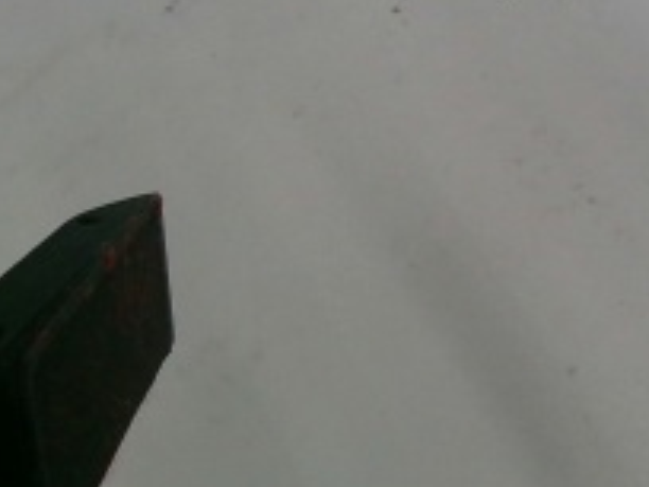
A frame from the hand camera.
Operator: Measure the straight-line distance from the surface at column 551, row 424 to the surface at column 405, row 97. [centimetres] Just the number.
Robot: 10.5
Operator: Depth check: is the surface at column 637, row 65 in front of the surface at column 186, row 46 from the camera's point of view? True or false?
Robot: True
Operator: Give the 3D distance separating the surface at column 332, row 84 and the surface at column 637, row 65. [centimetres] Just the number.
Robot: 9.4
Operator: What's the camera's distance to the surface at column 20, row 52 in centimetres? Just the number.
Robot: 24.3
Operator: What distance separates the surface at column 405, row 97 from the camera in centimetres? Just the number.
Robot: 21.2
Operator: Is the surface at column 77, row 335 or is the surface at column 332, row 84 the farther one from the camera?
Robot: surface at column 332, row 84
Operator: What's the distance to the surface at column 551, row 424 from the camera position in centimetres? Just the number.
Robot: 19.2
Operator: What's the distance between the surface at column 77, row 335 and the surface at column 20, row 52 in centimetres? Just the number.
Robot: 19.9
